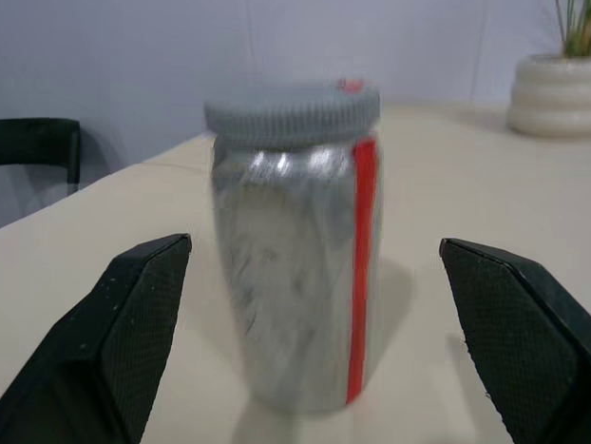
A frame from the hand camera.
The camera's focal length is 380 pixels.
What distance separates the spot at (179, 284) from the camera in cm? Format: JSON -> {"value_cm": 9}
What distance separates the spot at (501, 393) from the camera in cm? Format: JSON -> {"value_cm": 7}
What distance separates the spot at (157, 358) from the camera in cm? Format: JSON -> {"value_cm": 8}
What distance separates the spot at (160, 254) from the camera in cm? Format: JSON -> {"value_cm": 8}
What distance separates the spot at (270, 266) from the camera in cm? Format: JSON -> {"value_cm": 11}
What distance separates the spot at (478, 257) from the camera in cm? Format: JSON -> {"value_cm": 8}
